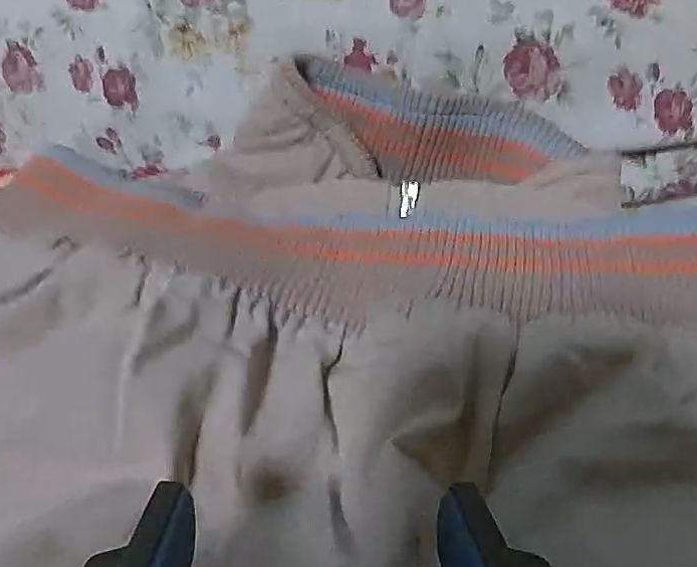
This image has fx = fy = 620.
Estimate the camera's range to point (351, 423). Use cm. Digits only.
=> 14.7
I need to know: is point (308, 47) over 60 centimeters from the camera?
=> no
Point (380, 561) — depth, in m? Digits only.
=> 0.117
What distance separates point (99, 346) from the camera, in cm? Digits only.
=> 16.4
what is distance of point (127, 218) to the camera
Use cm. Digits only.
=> 22.9
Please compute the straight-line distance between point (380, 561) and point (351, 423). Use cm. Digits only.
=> 3.8
